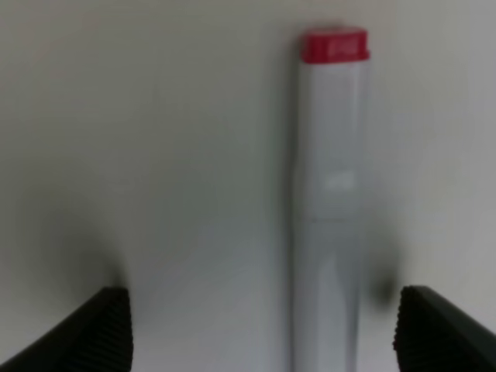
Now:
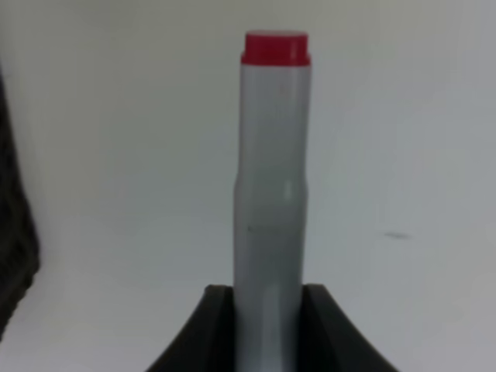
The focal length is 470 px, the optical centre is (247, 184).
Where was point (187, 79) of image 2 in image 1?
out of view
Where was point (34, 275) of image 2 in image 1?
out of view
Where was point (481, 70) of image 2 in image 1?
[356, 137]
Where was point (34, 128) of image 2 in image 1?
out of view
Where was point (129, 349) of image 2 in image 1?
out of view
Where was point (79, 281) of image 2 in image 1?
out of view
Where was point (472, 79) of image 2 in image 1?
[341, 152]
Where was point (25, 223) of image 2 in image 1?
out of view
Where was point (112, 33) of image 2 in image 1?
out of view
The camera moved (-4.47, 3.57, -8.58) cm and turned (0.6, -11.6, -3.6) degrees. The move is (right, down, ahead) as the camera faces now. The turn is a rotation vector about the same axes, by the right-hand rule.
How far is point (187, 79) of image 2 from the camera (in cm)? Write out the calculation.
In image 1: out of view, so can't triangulate
Depth by eye ~ 20.1 cm
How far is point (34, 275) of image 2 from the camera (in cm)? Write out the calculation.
In image 1: out of view, so can't triangulate
Depth by eye ~ 26.0 cm
